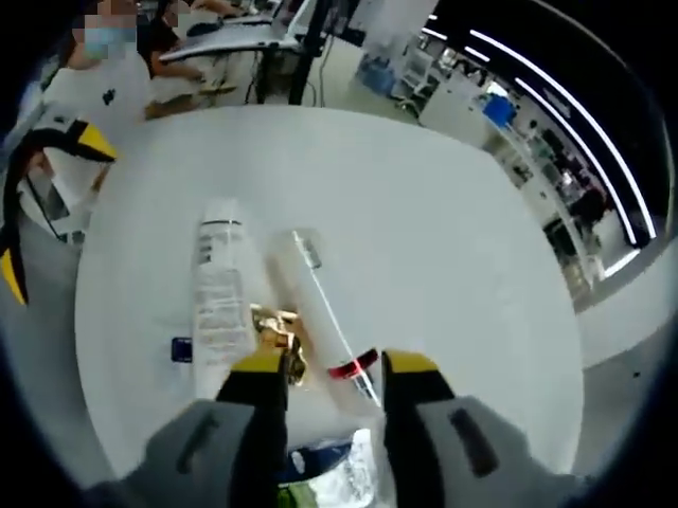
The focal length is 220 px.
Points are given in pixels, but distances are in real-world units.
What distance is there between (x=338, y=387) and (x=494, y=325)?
25.2 cm

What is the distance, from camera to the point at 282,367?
0.083 m

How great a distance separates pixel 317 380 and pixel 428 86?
3232mm

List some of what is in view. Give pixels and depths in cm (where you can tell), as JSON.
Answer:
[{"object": "clear tube", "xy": [315, 307]}, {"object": "white tube", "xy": [220, 284], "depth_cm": 15.6}]

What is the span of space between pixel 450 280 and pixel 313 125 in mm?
340

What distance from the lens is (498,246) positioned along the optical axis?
1.187ft

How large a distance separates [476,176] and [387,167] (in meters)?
0.332

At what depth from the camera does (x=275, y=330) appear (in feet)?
0.580

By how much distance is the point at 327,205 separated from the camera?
264 millimetres

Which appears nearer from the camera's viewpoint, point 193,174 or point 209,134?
point 193,174

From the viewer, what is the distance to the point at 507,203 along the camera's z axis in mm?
501

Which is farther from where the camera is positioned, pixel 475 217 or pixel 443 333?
pixel 475 217

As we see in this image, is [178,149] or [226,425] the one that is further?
[178,149]

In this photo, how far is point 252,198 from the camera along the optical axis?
0.774ft

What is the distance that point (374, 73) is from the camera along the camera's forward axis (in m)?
2.392

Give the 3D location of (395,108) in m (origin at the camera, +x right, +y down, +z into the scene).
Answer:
(0.790, -1.937, 2.452)

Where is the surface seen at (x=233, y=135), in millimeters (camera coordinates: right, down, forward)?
(-157, -179, 280)

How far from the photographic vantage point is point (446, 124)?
79.21 inches
